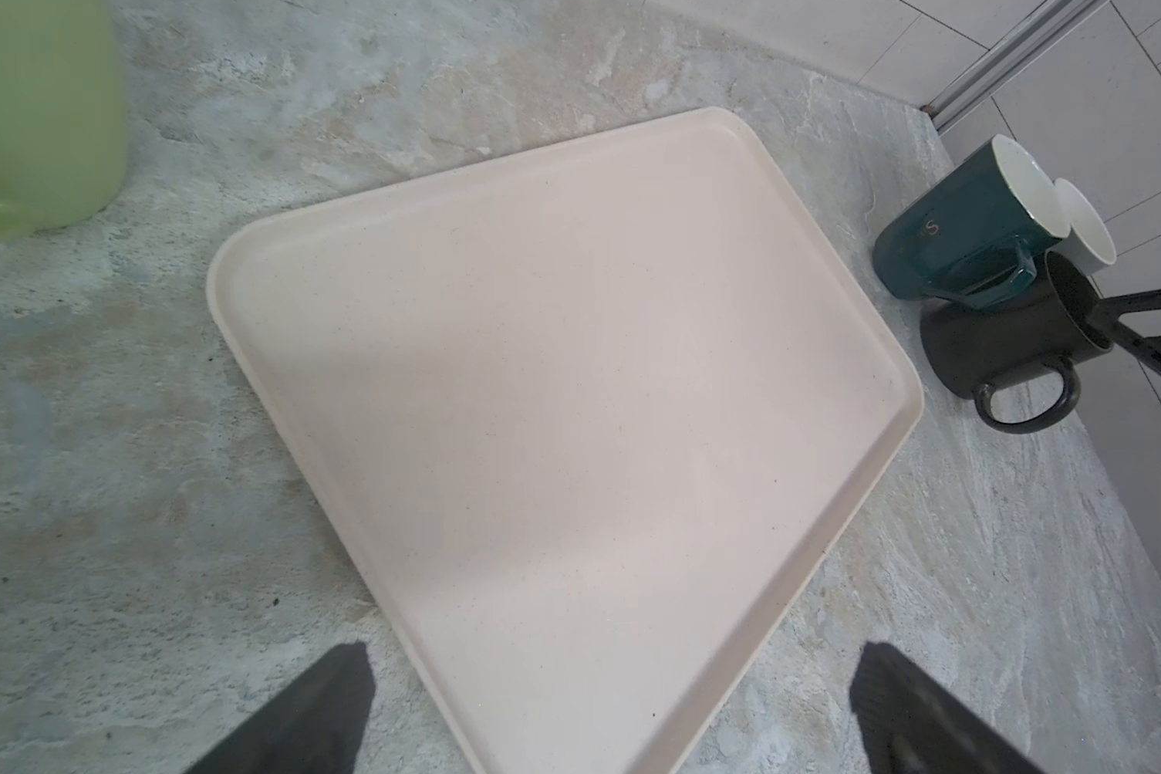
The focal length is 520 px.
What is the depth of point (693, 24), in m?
0.463
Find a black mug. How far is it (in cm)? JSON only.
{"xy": [1016, 341], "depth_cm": 38.8}
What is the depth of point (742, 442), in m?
0.306
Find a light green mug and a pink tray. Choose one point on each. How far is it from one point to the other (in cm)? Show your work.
Light green mug: pixel (13, 142), depth: about 15.1 cm
Pink tray: pixel (573, 360), depth: about 27.1 cm
Gap across the image: about 16.4 cm
Depth gap = 27.1 - 15.1 = 12.0 cm
Distance = sqrt(gap across the image^2 + depth gap^2) = sqrt(16.4^2 + 12.0^2) = 20.3 cm
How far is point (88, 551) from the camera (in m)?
0.165
